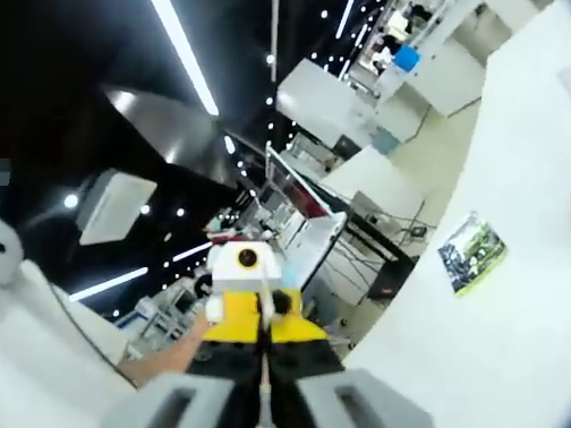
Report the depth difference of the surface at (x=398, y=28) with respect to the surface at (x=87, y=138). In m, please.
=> Around 2.08 meters
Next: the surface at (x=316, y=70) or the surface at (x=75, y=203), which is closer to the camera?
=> The surface at (x=75, y=203)
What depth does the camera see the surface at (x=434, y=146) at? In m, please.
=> Around 2.34 meters
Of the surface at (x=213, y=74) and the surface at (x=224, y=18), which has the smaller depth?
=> The surface at (x=224, y=18)
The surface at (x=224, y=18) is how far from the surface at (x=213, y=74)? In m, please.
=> Around 0.83 meters
